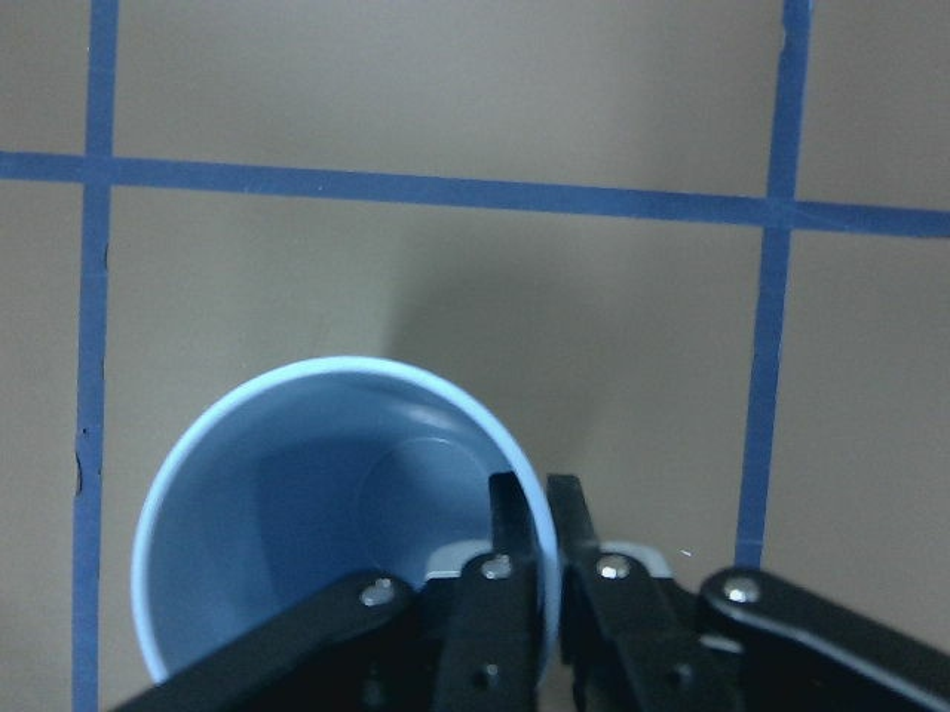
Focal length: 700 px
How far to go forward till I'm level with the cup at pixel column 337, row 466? 4.9 cm
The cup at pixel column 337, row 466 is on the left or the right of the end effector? left
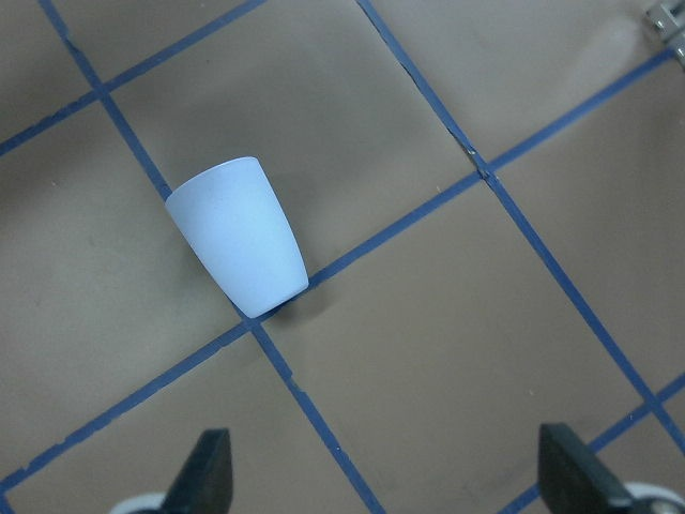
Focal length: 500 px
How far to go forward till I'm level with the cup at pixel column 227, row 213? 19.4 cm
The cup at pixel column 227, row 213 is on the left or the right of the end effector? left
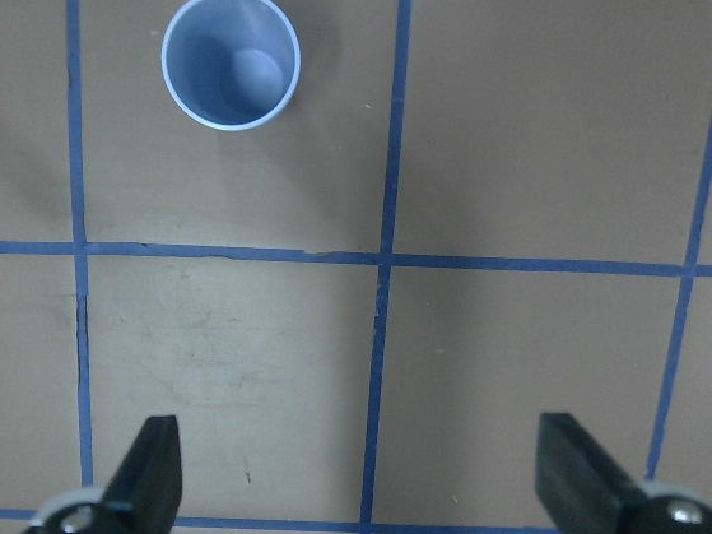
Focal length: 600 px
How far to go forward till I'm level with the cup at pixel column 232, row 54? 31.1 cm
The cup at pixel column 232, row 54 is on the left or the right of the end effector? left
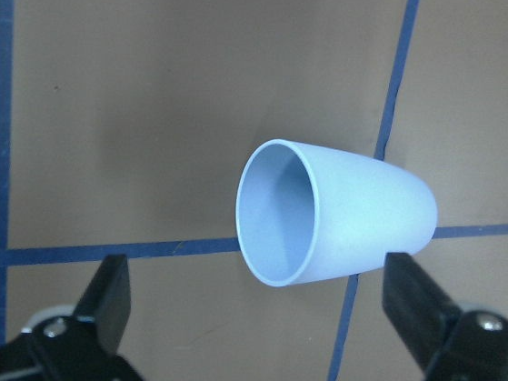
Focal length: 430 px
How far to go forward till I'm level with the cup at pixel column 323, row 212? 4.5 cm
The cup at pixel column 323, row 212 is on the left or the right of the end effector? right
